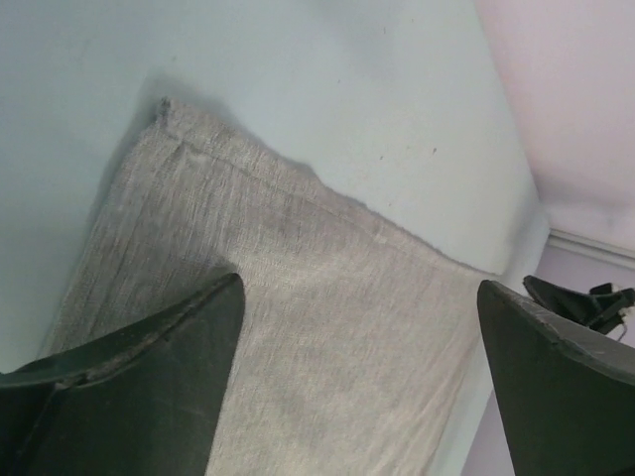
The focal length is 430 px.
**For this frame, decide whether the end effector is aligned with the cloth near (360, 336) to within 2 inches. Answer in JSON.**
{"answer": false}

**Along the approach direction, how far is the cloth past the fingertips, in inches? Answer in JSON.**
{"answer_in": 1.3}

